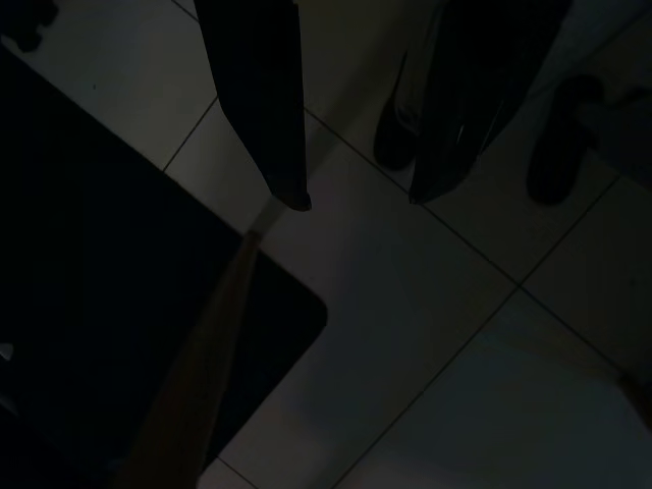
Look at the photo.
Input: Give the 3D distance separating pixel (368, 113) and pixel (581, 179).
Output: 34.3cm.
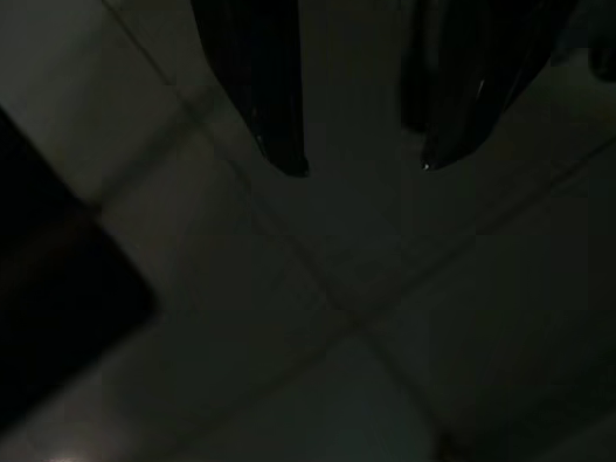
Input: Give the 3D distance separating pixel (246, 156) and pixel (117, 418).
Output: 52.2cm.
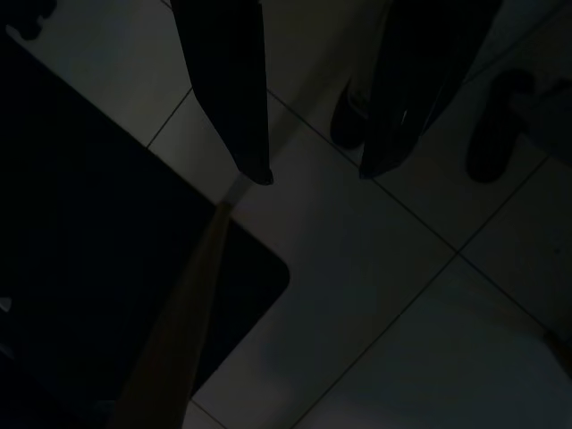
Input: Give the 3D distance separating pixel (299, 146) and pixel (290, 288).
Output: 27.2cm.
